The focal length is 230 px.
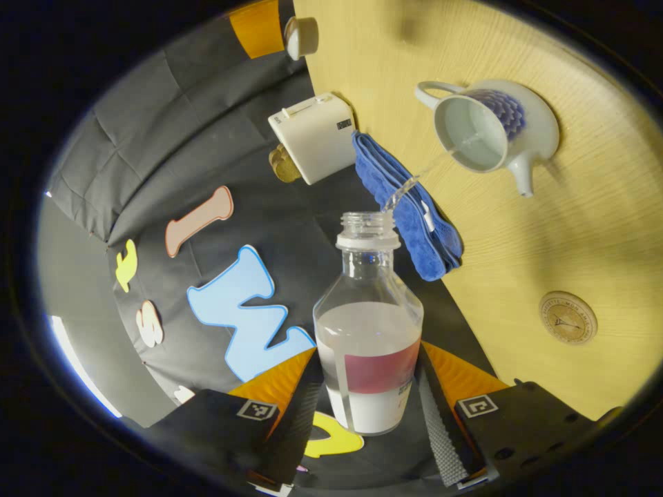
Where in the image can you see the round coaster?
[568, 317]

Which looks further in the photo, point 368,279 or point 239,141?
point 239,141

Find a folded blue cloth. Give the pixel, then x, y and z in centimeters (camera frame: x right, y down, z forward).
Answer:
(407, 200), at (14.1, -10.4, 39.1)

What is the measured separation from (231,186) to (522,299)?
0.724 meters

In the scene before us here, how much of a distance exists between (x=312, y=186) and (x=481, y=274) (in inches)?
18.57

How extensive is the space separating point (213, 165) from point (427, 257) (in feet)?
2.044

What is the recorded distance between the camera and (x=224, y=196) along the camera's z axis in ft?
1.803

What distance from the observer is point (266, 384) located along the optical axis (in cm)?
8.6

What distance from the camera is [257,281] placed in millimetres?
554

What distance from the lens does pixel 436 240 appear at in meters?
0.374

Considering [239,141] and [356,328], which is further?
[239,141]

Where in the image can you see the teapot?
(492, 128)

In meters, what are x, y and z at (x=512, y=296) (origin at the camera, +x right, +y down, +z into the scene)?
(0.300, 0.092, 0.270)

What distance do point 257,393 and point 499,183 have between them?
0.300m

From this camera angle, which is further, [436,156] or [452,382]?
[436,156]

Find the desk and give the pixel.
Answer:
[610, 227]

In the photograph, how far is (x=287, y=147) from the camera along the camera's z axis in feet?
1.384

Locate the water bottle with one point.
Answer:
(369, 330)

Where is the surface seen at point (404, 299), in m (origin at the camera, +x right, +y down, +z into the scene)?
(0.034, 0.028, 0.098)

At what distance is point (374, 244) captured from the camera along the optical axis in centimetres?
9.6

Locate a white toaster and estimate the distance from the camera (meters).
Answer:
[313, 137], 0.423 meters

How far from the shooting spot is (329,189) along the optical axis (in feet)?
1.860

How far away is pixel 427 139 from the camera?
0.860 feet
